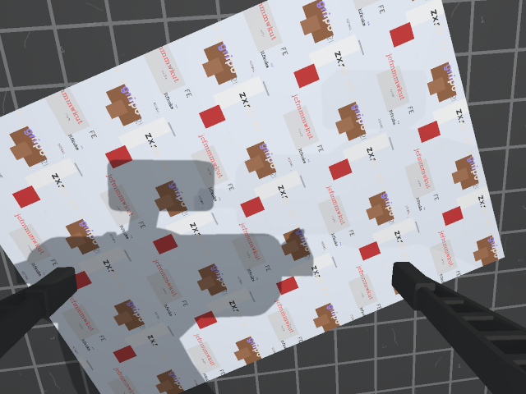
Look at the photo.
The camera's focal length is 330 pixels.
Does the point at column 119, row 132 appear on the left or right relative to the tool tip?
left
Work out how far the gripper fingertips are from the sheet of paper located at column 246, row 187. Use centimetres. Round it. Just the number.
10
Nearer to the end effector: the point at column 376, row 58 or the point at column 277, row 222?
point at column 277, row 222
